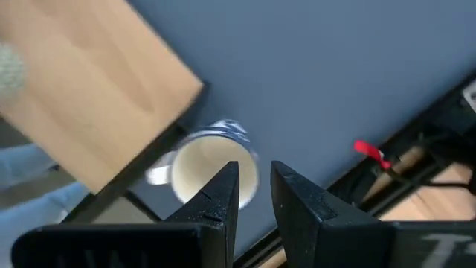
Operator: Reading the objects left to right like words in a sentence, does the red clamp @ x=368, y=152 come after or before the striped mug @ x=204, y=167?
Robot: after
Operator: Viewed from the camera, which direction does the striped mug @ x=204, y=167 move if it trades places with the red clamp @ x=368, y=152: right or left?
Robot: right
